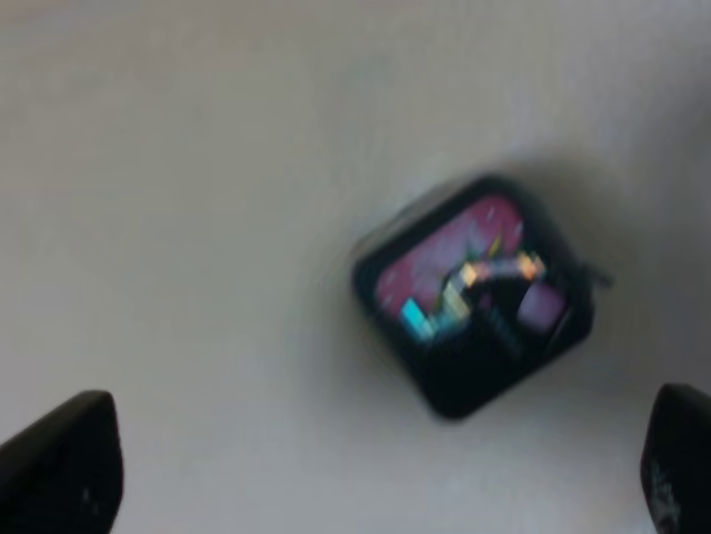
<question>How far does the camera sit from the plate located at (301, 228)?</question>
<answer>No plate visible</answer>
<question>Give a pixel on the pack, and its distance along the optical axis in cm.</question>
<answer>(471, 292), 15.0 cm</answer>
